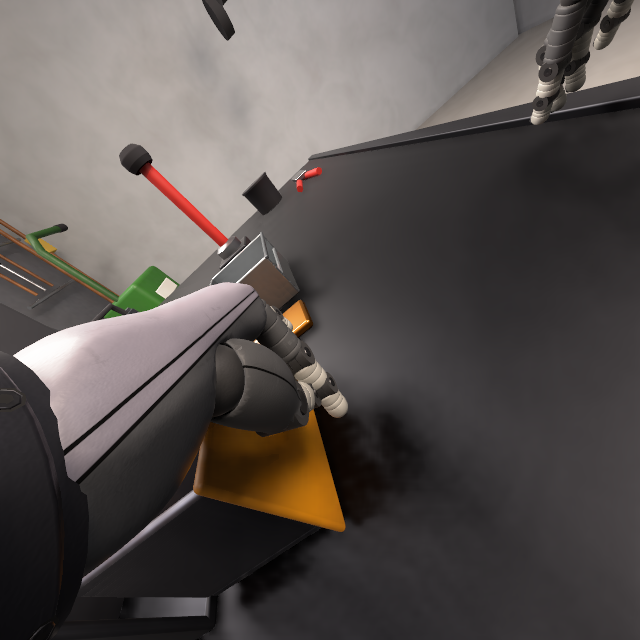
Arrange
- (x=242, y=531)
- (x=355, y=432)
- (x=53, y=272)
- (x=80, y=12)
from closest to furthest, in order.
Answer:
(x=242, y=531) → (x=355, y=432) → (x=80, y=12) → (x=53, y=272)

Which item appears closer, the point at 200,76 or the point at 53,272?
the point at 200,76

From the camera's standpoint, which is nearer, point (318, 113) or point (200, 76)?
point (200, 76)

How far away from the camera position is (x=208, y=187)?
10.257 ft

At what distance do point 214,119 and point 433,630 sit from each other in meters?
3.832

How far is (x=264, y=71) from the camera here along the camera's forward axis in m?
2.725

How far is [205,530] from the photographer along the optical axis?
0.130 metres

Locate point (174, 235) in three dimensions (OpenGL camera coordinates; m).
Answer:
(-1.922, 1.116, -3.299)

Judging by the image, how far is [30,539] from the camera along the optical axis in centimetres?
3.0

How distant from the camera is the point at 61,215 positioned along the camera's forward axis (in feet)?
9.572

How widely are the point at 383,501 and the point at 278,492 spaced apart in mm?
75

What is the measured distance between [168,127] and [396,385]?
378.4cm

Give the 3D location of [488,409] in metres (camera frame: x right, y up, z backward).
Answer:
(0.107, -0.057, -0.159)

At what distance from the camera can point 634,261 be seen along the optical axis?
0.522 feet

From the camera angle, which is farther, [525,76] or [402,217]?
[525,76]

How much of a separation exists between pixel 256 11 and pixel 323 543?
4033 millimetres

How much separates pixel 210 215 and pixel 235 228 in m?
0.336

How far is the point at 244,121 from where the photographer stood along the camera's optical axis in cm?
289.4

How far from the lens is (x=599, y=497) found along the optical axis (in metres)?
0.112

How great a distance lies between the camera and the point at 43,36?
2261 mm

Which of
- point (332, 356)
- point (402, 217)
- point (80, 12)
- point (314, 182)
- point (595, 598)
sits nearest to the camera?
point (595, 598)

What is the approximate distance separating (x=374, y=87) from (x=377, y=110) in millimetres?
224

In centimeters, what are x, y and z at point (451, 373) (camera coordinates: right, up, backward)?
(9.9, -4.0, -18.7)
